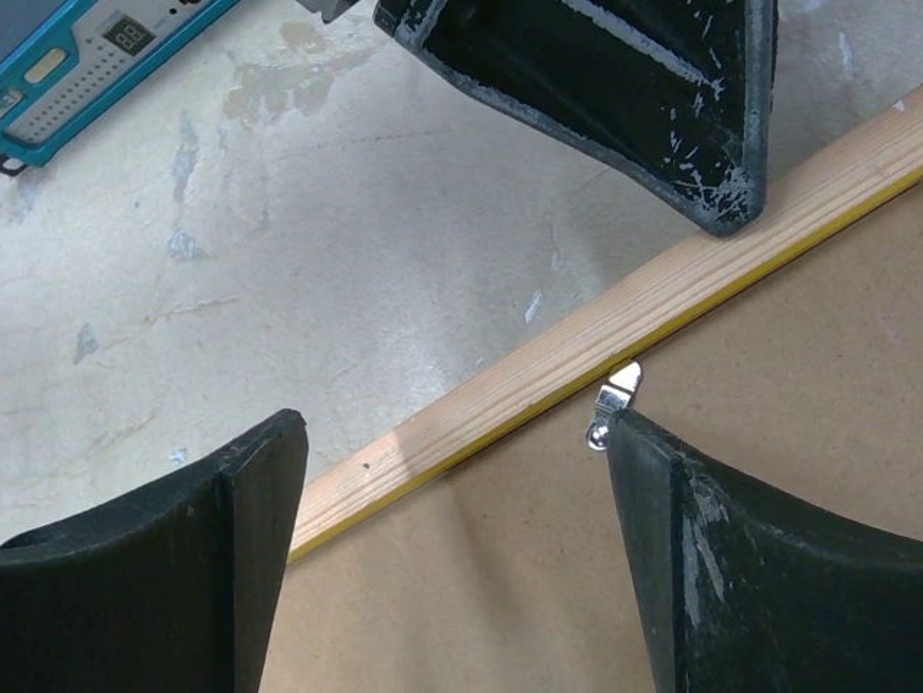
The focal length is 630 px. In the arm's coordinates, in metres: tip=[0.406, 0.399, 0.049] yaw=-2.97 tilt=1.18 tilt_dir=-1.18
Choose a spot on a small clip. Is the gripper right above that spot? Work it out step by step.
Small clip: at (619, 390)
Where the gripper would land: (483, 427)
Error right in the picture ~ 0.034 m
Error up in the picture ~ 0.008 m
Picture right, in the arm's axes = (cos(yaw), sin(yaw)) = (cos(-2.97), sin(-2.97)) = (-0.985, -0.171)
Picture up, in the arm's axes = (-sin(yaw), cos(yaw)) = (0.171, -0.985)
Move = error right * picture right + error up * picture up = 0.034 * (-0.985, -0.171) + 0.008 * (0.171, -0.985) = (-0.032, -0.014) m
New position = tip + move = (0.406, 0.399) + (-0.032, -0.014) = (0.374, 0.385) m
Length of the move = sqrt((-0.032)**2 + (-0.014)**2) = 0.035 m
Lined up (within 0.02 m)? 0.035 >= 0.02, so no
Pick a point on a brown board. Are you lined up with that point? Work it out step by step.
Brown board: at (866, 381)
Where the gripper would land: (483, 427)
Error right in the picture ~ 0.086 m
Error up in the picture ~ 0.006 m
Picture right, in the arm's axes = (cos(yaw), sin(yaw)) = (cos(-2.97), sin(-2.97)) = (-0.985, -0.171)
Picture up, in the arm's axes = (-sin(yaw), cos(yaw)) = (0.171, -0.985)
Move = error right * picture right + error up * picture up = 0.086 * (-0.985, -0.171) + 0.006 * (0.171, -0.985) = (-0.084, -0.021) m
New position = tip + move = (0.406, 0.399) + (-0.084, -0.021) = (0.322, 0.378) m
Length of the move = sqrt((-0.084)**2 + (-0.021)**2) = 0.087 m
Lined up (within 0.02 m)? 0.087 >= 0.02, so no
